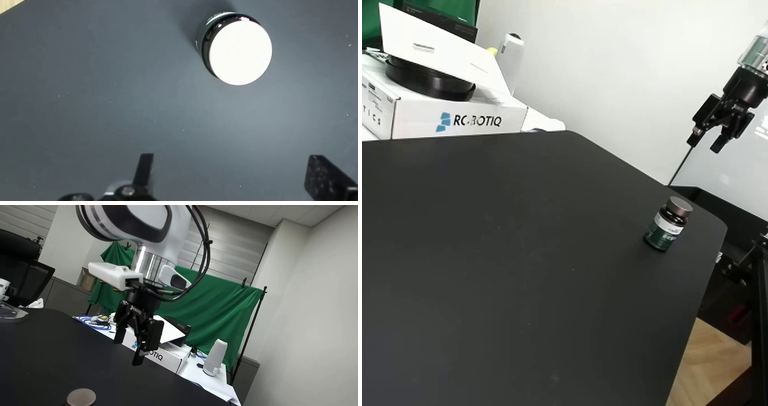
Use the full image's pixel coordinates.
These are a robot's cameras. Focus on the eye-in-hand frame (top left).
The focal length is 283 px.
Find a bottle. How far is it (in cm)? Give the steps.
Pixel: (239, 52)
Edge pixels: (209, 72), (259, 23)
Size in the image = √((259 - 209)² + (72 - 23)²) = 70 px
Actual size ≈ 5.8 cm
Distance from the camera = focal length × actual size / size in the image = 283 × 5.8 / 70 = 23.4 cm
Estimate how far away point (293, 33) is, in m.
0.352
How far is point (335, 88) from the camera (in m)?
0.382
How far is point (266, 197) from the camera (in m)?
0.454
